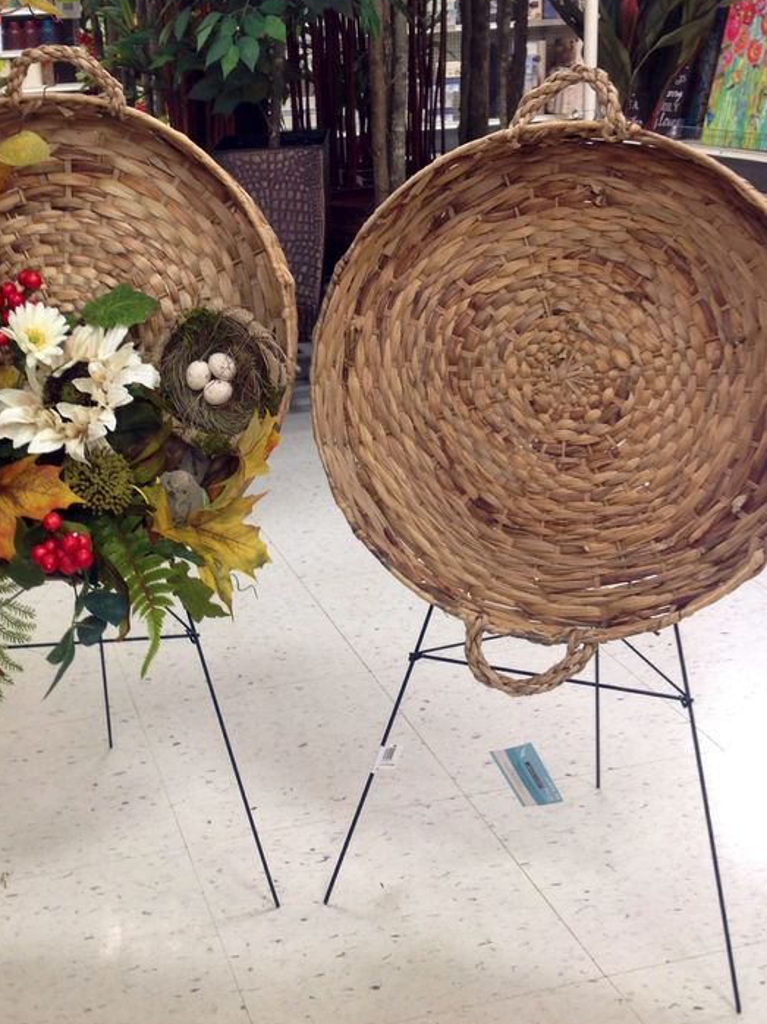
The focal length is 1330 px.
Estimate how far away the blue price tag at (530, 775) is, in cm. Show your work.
Endpoints: (510, 746), (545, 806)
Real size ≈ 9.1 cm
Apparent size = √((545 − 510)² + (806 − 746)²) = 69 px
Depth = focal length × real size / apparent size = 1330 × 9.1 / 69 = 175.4 cm
